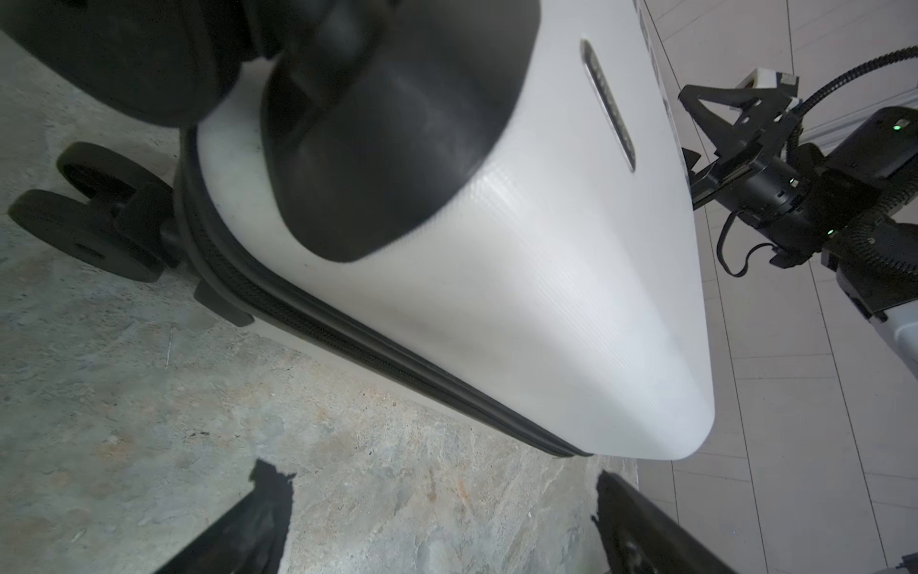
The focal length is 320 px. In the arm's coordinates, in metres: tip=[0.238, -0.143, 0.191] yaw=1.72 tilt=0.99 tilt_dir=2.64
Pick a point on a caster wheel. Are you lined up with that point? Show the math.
Caster wheel: pixel (68, 224)
Where the gripper would land, going straight down: (262, 437)
Gap right in the picture ≈ -0.107 m
Gap up in the picture ≈ 0.102 m
Picture right, in the arm's axes = (cos(yaw), sin(yaw)) = (cos(1.72), sin(1.72)) = (-0.149, 0.989)
Picture up, in the arm's axes = (-sin(yaw), cos(yaw)) = (-0.989, -0.149)
Move = gap right · picture right + gap up · picture up = -0.107 · (-0.149, 0.989) + 0.102 · (-0.989, -0.149) = (-0.085, -0.121) m
Goal = tip + move = (0.238, -0.143) + (-0.085, -0.121) = (0.153, -0.264) m
Length of the move = √((-0.085)² + (-0.121)²) = 0.148 m
Lined up (within 0.02 m)? 0.148 ≥ 0.02, so no
